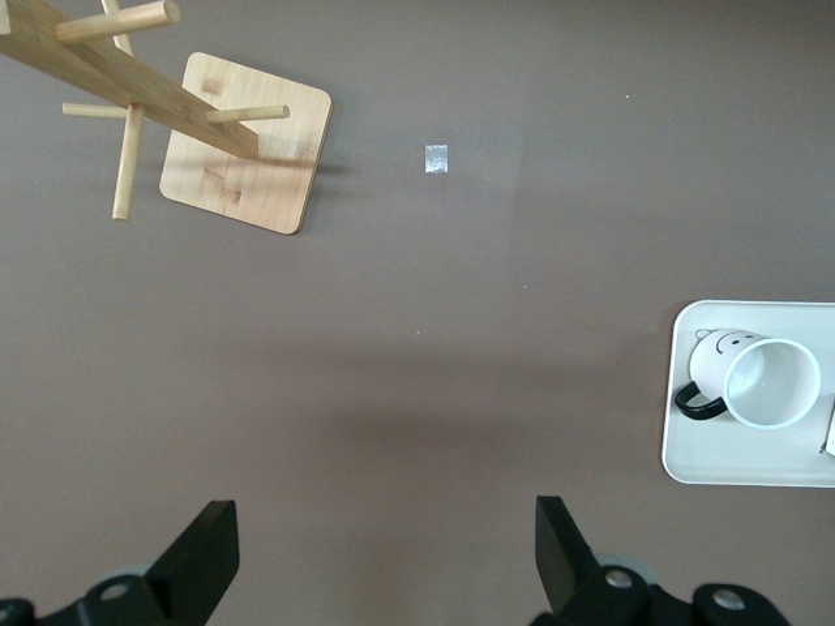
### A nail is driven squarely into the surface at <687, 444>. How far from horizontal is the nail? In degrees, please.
89°

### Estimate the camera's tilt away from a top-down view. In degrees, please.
8°

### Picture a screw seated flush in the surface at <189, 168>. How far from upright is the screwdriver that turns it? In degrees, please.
3°

